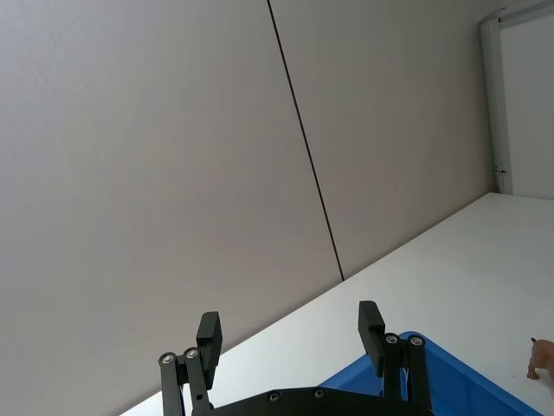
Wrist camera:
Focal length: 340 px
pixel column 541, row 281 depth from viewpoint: 469 mm
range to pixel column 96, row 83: 396 mm
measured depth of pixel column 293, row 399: 125 mm
